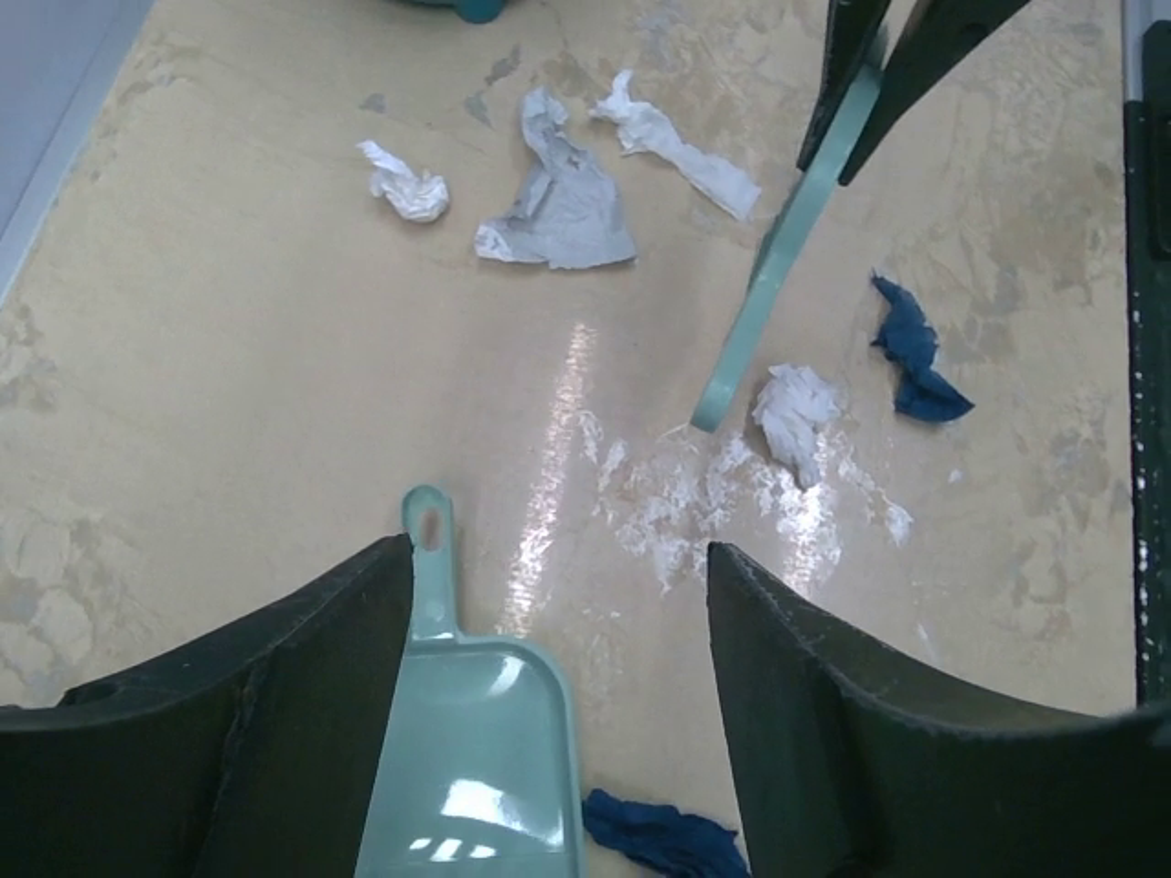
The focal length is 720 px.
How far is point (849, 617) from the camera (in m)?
0.399
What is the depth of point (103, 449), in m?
0.411
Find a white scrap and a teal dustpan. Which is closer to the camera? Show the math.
White scrap: pixel (644, 127), depth ≈ 48.4 cm
Teal dustpan: pixel (478, 796), depth ≈ 36.3 cm
Comparison: 36.3 < 48.4
Closer to the camera: teal dustpan
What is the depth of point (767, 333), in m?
0.448
